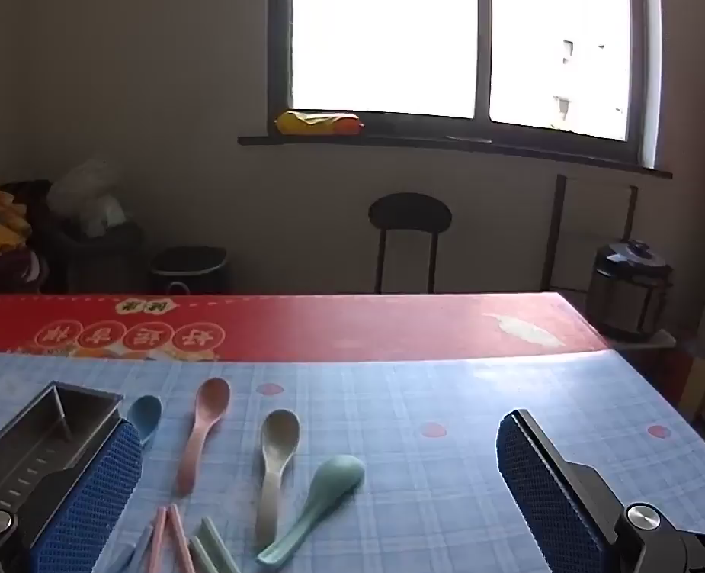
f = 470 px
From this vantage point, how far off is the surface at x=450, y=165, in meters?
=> 1.426
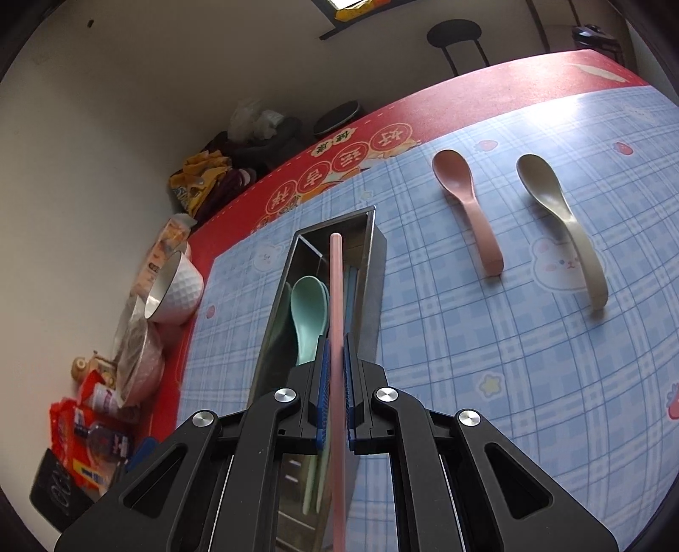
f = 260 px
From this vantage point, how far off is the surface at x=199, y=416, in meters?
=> 0.064
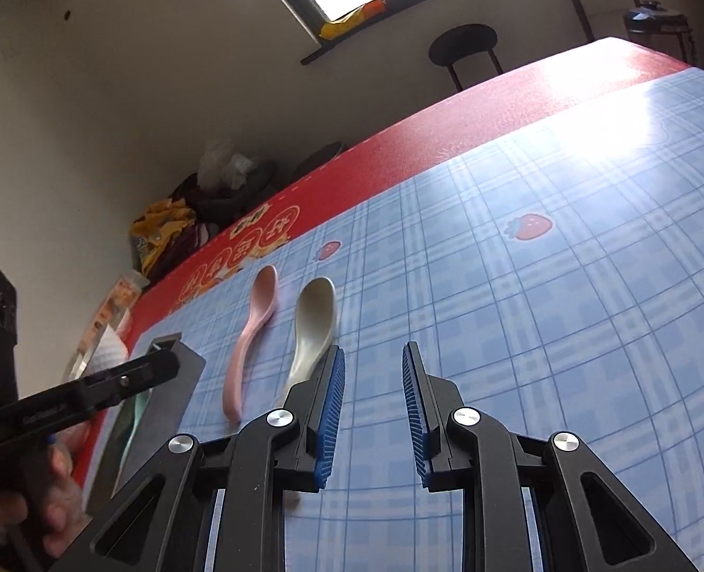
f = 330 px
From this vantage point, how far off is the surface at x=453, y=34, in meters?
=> 0.776
